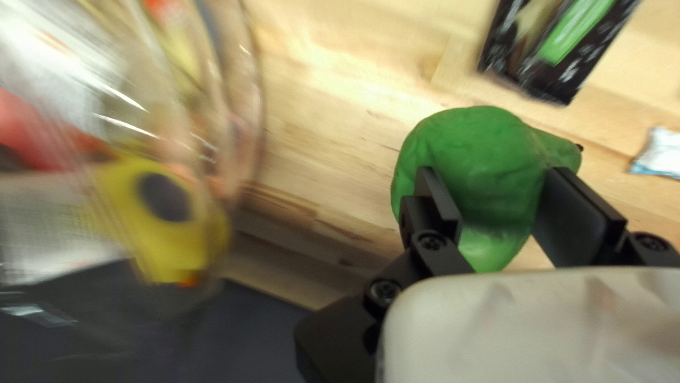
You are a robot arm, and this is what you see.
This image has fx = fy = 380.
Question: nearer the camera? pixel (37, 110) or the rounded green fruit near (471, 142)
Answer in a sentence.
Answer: The rounded green fruit near (471, 142) is closer.

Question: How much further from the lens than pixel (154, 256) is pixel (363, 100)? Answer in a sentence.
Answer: That's about 4.7 centimetres.

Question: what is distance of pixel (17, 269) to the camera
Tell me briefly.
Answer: Looks like 24.2 centimetres.

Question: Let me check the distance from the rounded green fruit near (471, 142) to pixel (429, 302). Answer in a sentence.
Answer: The distance is about 9.6 centimetres.

